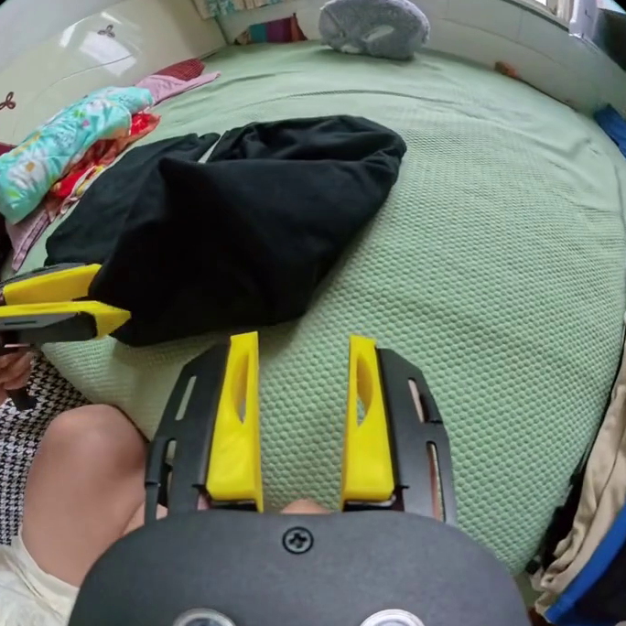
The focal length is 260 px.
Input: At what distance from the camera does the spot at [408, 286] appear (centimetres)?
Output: 22.7 cm
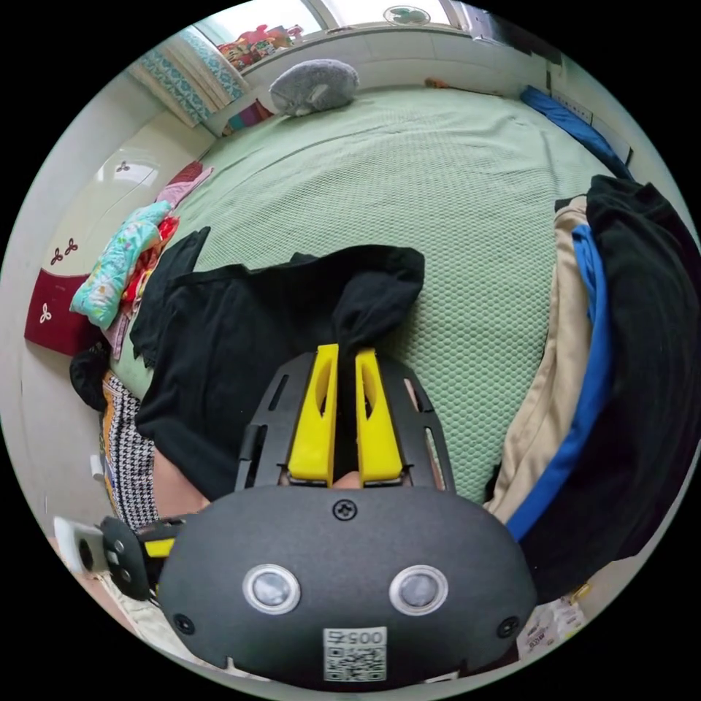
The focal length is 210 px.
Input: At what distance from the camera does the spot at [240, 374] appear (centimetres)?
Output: 25.1 cm
